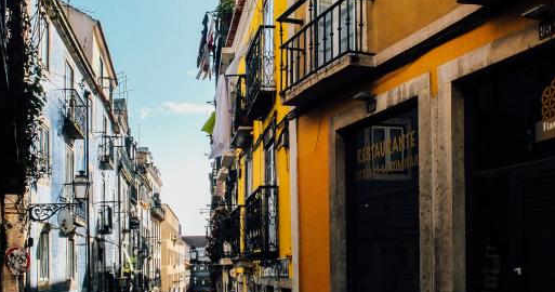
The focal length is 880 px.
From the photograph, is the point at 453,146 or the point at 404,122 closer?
the point at 453,146

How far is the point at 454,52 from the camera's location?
7.67 metres

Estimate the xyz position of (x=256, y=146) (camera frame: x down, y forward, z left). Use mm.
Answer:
(12, 19215, 448)

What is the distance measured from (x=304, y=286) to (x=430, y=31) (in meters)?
4.72

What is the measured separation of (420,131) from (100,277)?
33.2 metres

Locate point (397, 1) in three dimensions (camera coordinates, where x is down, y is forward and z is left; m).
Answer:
(-1.44, 8.87, -1.20)

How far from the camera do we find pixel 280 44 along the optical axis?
1236 centimetres

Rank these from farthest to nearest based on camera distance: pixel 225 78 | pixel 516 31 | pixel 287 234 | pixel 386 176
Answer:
1. pixel 225 78
2. pixel 287 234
3. pixel 386 176
4. pixel 516 31

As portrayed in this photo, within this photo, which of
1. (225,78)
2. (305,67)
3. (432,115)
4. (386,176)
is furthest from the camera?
(225,78)

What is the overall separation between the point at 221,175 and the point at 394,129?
31.7 metres

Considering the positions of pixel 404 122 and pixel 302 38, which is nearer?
pixel 404 122

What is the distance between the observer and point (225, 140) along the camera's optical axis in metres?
18.6

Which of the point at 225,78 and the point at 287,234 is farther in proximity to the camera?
the point at 225,78

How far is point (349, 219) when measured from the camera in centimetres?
1045

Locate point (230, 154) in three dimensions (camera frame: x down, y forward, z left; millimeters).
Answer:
(265, 28809, 1521)

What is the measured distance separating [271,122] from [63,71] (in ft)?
47.1

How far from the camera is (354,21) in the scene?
988 centimetres

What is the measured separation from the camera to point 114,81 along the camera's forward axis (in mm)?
47095

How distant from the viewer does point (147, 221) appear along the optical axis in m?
68.3

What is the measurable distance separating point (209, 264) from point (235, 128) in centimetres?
1795

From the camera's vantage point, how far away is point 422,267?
8129mm

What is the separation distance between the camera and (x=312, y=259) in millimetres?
11366

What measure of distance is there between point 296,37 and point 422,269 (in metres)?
4.11
